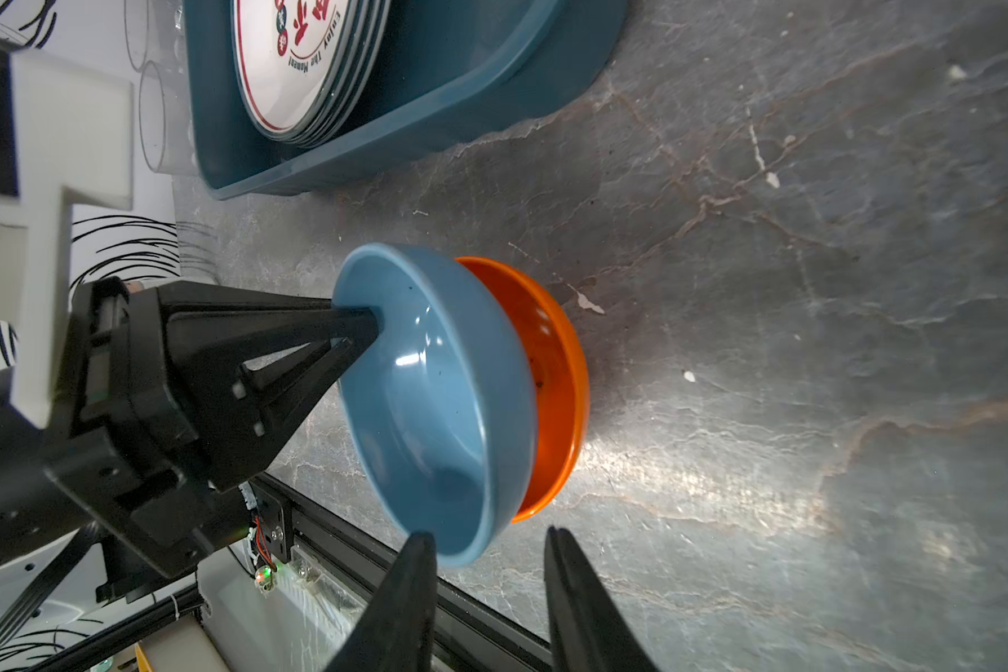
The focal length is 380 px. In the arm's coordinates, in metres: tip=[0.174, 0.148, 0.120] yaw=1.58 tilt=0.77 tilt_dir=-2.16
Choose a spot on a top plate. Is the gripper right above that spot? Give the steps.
Top plate: at (287, 31)
Spot straight below the gripper: (628, 428)
Gap right in the picture ≈ -0.254 m
Gap up in the picture ≈ 0.253 m
Picture right, in the arm's axes = (cos(yaw), sin(yaw)) = (cos(1.58), sin(1.58)) = (-0.009, 1.000)
Picture up, in the arm's axes = (-sin(yaw), cos(yaw)) = (-1.000, -0.009)
Move = gap right × picture right + gap up × picture up = -0.254 × (-0.009, 1.000) + 0.253 × (-1.000, -0.009) = (-0.251, -0.256) m
Goal = tip + move = (0.174, 0.148) + (-0.251, -0.256) = (-0.077, -0.108) m
Length of the move = √((-0.251)² + (-0.256)²) = 0.359 m
Lined up (within 0.02 m)? 0.359 ≥ 0.02, so no
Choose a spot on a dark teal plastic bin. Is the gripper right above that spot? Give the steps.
Dark teal plastic bin: at (463, 41)
Spot straight below the gripper: (628, 428)
Gap right in the picture ≈ -0.095 m
Gap up in the picture ≈ 0.199 m
Picture right, in the arm's axes = (cos(yaw), sin(yaw)) = (cos(1.58), sin(1.58)) = (-0.009, 1.000)
Picture up, in the arm's axes = (-sin(yaw), cos(yaw)) = (-1.000, -0.009)
Move = gap right × picture right + gap up × picture up = -0.095 × (-0.009, 1.000) + 0.199 × (-1.000, -0.009) = (-0.198, -0.097) m
Goal = tip + move = (0.174, 0.148) + (-0.198, -0.097) = (-0.024, 0.051) m
Length of the move = √((-0.198)² + (-0.097)²) = 0.220 m
Lined up (within 0.02 m)? 0.220 ≥ 0.02, so no
